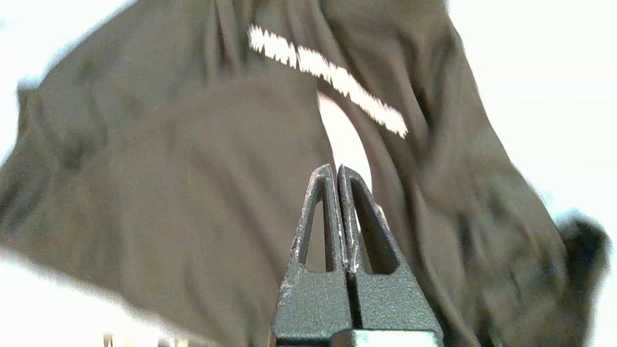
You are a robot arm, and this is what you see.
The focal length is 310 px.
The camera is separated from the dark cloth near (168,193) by 0.207 m.
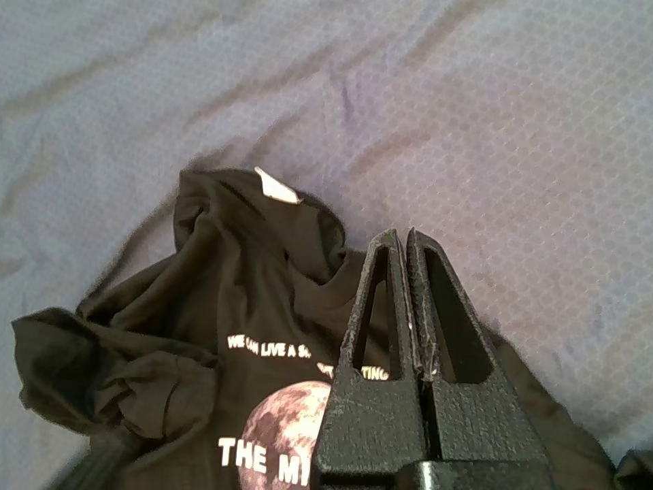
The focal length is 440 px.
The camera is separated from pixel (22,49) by 0.410 m.
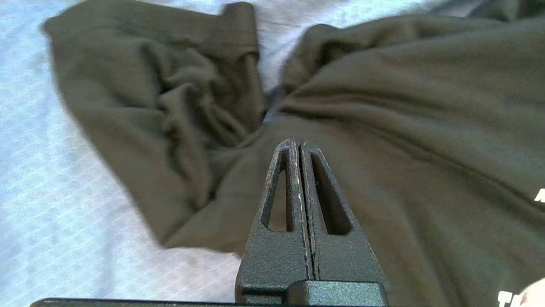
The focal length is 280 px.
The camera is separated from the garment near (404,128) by 0.155 m.
